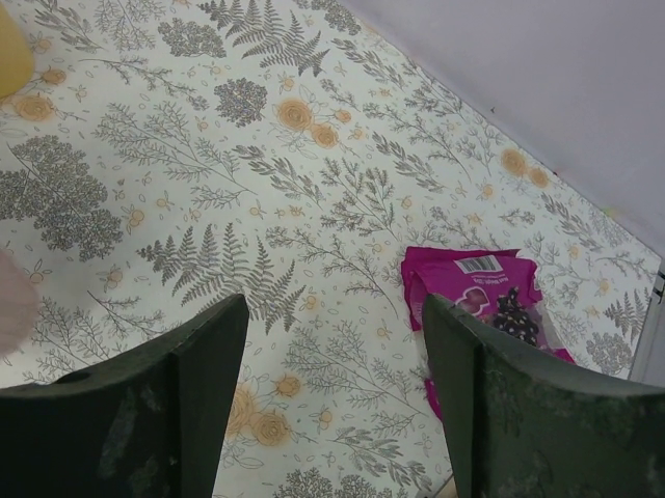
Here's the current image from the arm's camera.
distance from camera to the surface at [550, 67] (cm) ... 46.4
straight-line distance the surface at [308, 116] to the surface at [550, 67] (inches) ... 11.2
